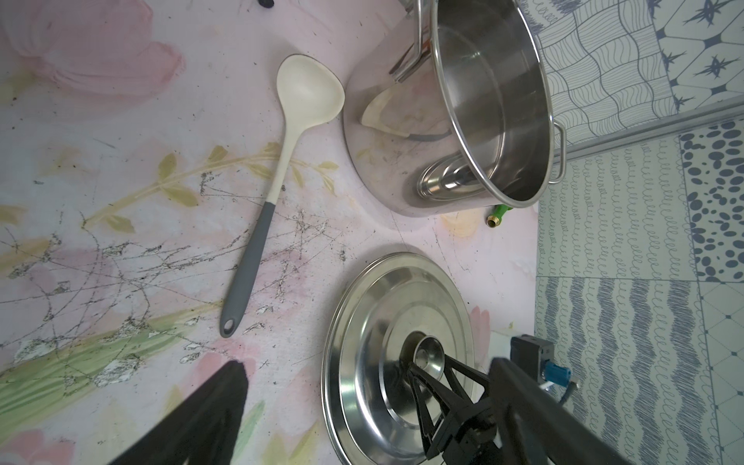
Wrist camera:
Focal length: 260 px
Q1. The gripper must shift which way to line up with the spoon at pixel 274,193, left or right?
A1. left

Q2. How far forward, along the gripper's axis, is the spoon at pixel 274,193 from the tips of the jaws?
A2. approximately 0.208 meters

